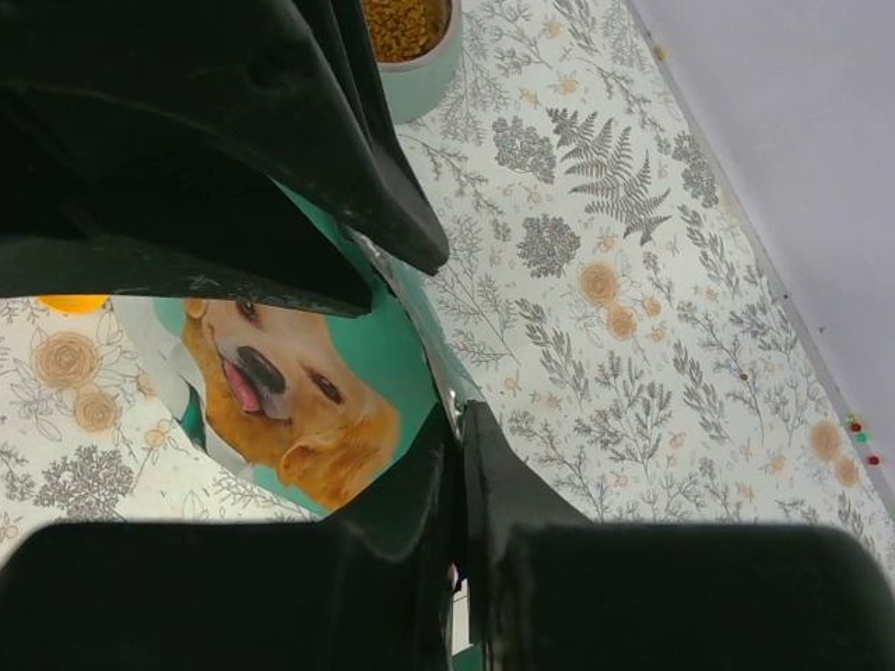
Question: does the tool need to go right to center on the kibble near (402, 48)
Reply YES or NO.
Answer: NO

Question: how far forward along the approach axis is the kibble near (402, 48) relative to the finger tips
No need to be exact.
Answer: 17 inches.

